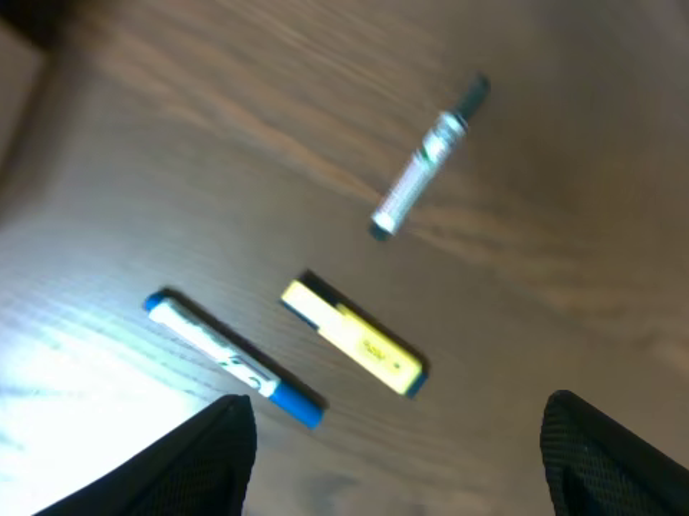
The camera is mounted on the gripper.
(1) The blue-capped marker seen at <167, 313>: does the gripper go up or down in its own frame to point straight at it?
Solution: down
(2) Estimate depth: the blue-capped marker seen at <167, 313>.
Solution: 0.296 meters
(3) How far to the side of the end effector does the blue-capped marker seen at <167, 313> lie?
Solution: left: 0.146 meters
